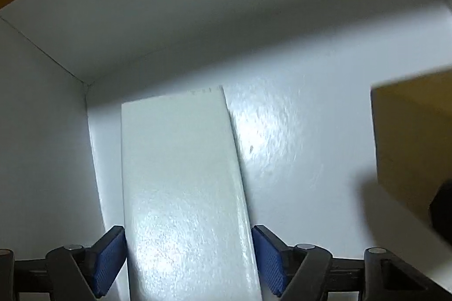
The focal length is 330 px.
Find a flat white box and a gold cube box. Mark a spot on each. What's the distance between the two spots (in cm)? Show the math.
Flat white box: pixel (187, 186), depth ≈ 15.2 cm
Gold cube box: pixel (451, 143), depth ≈ 6.7 cm
Difference across the image ≈ 7.4 cm
Depth difference = 15.2 - 6.7 = 8.5 cm
Total distance = √(difference across the image² + depth difference²) = √(7.4² + 8.5²) = 11.3 cm
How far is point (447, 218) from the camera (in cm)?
6.8
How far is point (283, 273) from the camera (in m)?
0.11
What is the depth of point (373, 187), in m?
0.17
